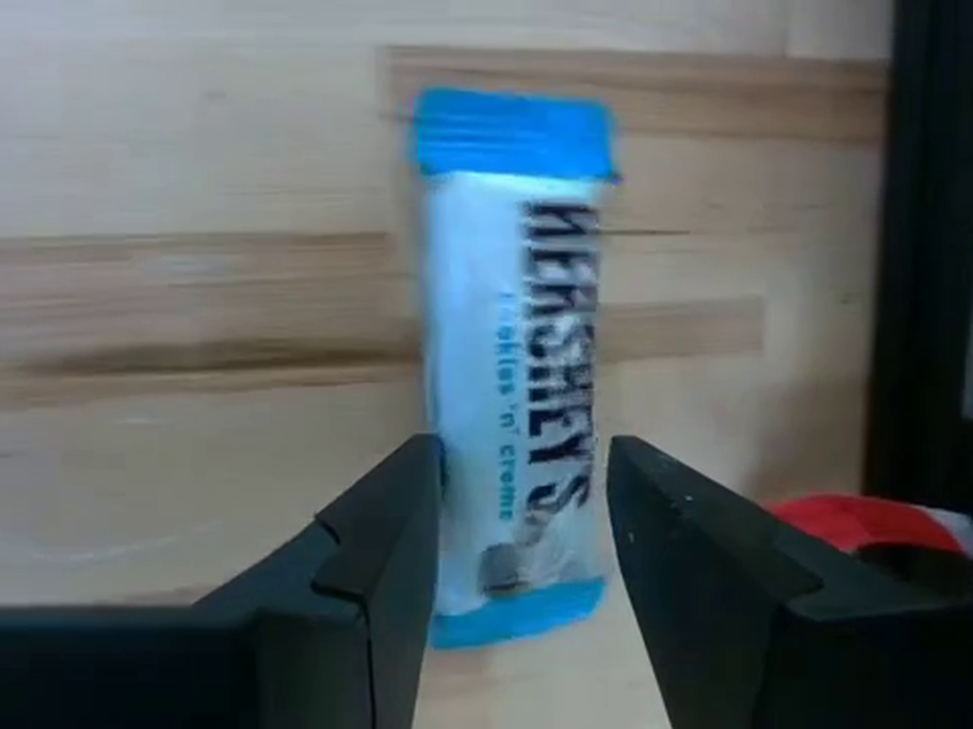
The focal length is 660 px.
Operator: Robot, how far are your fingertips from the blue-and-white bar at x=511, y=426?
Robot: 0.4 in
